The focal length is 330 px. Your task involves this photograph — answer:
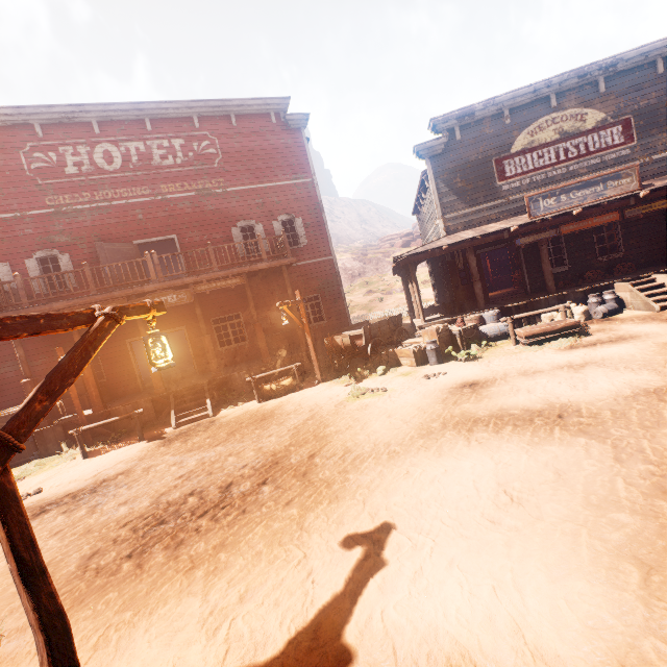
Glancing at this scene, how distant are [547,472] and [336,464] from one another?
119 inches

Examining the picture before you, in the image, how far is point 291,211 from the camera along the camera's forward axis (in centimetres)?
1659

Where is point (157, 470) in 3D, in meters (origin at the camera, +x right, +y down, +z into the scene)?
(-3.88, 3.03, 7.38)

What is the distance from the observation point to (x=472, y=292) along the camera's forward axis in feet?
45.7

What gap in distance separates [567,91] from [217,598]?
18420 mm

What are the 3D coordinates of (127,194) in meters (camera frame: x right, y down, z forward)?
(-8.82, -5.96, 14.30)

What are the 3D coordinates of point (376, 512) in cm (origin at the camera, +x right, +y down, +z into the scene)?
(53, 220, 410)

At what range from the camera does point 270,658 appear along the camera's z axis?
264 centimetres

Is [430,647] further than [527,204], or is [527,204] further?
[527,204]

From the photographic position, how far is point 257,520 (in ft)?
14.9

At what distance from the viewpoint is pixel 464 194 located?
14.0m

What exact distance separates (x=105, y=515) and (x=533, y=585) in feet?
21.4

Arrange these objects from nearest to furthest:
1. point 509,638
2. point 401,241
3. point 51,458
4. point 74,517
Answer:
point 509,638 → point 74,517 → point 51,458 → point 401,241

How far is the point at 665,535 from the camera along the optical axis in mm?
2852

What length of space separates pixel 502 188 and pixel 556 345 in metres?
7.92

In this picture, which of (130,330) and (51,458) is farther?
(130,330)

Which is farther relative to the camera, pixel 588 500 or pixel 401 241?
pixel 401 241

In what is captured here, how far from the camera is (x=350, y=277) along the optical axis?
179 ft

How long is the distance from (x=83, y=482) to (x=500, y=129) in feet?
59.3

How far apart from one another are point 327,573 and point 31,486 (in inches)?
365

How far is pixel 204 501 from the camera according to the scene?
542 cm

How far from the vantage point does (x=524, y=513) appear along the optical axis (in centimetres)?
347

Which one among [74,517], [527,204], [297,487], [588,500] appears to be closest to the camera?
[588,500]
